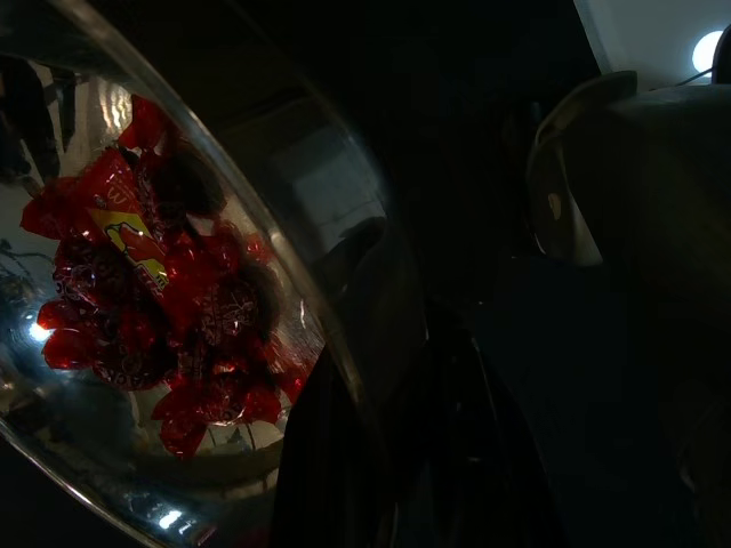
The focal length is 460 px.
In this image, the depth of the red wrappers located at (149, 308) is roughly 7.7 inches.
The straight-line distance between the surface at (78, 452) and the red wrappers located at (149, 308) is 3.6 inches.
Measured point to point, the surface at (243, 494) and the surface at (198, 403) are 1.7 inches apart.
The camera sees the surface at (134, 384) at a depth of 7.9 inches.
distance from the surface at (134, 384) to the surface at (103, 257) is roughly 2.3 inches
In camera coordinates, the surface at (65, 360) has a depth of 7.4 inches.
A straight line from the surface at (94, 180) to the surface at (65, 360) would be 3.0 inches long.
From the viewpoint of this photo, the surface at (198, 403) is 7.7 inches away.
